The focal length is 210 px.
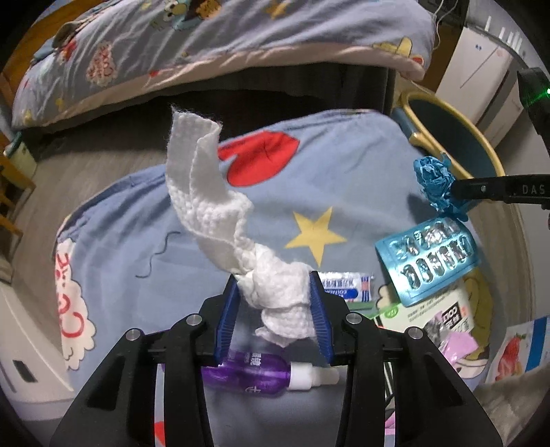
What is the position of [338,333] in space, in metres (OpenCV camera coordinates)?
(0.023, 0.039, 0.068)

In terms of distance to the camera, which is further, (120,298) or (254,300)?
(120,298)

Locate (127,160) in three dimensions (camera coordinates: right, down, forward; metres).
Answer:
(-0.471, -0.214, 0.529)

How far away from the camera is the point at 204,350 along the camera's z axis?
60 mm

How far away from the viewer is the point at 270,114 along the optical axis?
23.69 inches

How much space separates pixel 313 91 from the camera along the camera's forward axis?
40.6 centimetres

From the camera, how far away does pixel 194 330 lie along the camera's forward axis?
66mm

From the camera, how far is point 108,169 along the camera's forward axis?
0.518m

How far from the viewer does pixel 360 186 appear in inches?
8.14

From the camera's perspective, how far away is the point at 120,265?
0.162 m

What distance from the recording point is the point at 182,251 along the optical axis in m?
0.173

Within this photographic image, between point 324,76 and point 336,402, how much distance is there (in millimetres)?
520

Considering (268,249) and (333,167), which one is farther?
(333,167)

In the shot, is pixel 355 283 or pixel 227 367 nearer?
pixel 227 367

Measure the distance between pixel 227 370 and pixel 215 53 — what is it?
0.493 meters

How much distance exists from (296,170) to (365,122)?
0.452 ft

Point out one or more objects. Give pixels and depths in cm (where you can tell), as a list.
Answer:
- patterned blue sheet (144,220): 18.0 cm
- blister pack (426,258): 15.3 cm
- bin (457,137)
- purple bottle (254,374): 11.3 cm
- twisted white tissue (240,237): 10.0 cm

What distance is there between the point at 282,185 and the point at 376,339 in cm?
16.7
